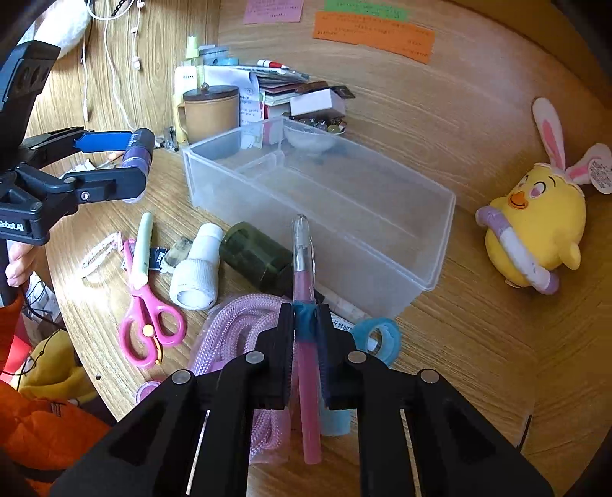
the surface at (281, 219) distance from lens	18.1 centimetres
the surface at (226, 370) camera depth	7.0 centimetres
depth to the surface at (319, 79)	34.5 centimetres
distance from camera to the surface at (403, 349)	17.6 centimetres
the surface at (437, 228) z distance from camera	21.6 centimetres
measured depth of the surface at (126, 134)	14.7 centimetres
